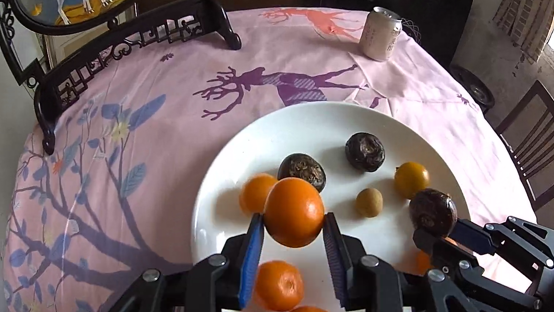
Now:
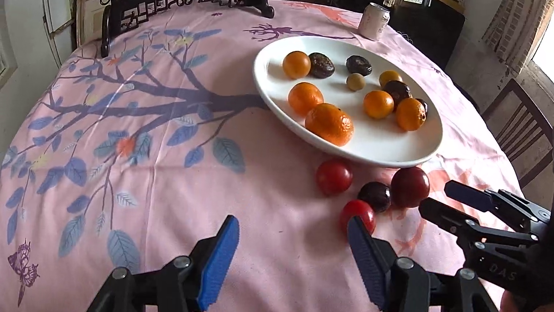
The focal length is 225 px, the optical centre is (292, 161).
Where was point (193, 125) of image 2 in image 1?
hidden
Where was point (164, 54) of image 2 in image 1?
[100, 161]
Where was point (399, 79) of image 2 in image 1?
[426, 181]
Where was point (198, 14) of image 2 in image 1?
[145, 60]
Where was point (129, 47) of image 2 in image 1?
[70, 138]
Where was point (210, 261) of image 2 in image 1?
on the gripper
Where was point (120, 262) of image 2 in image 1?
out of view
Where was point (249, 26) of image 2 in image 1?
[203, 81]
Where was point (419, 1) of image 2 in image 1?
out of view
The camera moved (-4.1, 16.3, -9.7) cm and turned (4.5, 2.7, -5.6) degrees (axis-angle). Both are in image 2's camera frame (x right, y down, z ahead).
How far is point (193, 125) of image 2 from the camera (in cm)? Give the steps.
Same point in image 1: hidden, so can't triangulate
Depth by eye ≈ 21.3 cm
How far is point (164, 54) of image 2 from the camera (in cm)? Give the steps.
Same point in image 1: (100, 161)
Lens distortion: too large to triangulate
Depth by eye ≈ 28.8 cm
